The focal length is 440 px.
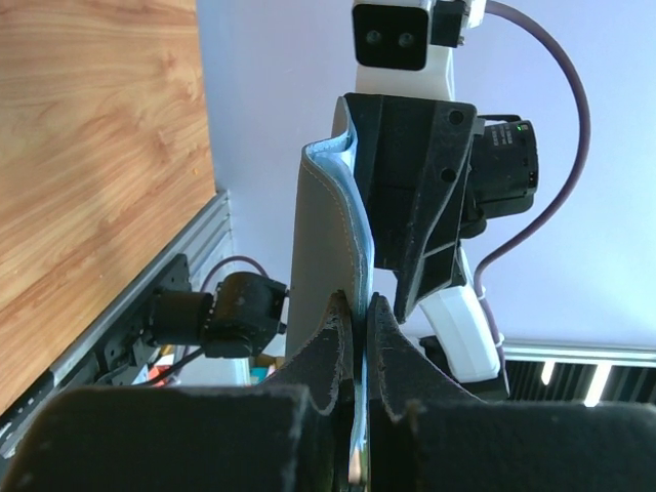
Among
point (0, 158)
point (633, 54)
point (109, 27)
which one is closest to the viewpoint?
point (0, 158)

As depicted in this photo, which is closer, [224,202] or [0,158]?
[0,158]

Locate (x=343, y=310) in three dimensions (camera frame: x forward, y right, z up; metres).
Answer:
(0.123, 0.005, -0.018)

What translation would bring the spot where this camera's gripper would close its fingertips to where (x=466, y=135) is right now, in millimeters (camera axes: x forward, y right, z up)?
(80, 62, 77)

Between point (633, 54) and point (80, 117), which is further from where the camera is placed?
point (633, 54)

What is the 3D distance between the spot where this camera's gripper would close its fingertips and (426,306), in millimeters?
323

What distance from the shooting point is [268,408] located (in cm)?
3.4

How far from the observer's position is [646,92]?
63.2cm

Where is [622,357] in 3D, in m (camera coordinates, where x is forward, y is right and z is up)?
(0.826, 0.586, -0.222)

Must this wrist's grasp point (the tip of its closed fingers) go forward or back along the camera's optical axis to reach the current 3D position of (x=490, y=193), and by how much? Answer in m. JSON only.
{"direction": "forward", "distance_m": 0.170}

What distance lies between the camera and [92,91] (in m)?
0.404

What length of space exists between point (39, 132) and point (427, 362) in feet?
1.189

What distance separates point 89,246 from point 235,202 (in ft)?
1.280

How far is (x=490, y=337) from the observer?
47.3 cm

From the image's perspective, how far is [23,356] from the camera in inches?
13.32

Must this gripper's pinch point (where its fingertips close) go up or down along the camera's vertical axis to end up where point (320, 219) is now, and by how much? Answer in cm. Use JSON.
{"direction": "up", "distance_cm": 2.8}

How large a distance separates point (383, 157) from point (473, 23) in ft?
0.300

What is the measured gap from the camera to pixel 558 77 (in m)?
0.636

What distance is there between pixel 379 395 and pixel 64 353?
39.8 centimetres

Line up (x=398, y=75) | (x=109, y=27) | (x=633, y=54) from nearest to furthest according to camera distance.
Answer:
(x=398, y=75) → (x=109, y=27) → (x=633, y=54)

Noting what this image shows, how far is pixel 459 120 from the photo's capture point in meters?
0.235

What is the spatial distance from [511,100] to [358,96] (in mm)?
510

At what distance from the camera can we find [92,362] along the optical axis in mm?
424

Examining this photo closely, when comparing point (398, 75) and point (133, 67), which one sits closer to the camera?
point (398, 75)

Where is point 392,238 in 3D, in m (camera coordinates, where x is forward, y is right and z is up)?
(0.258, 0.038, 0.004)

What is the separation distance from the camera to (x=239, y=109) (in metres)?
0.711

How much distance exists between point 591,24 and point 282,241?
59.3 cm
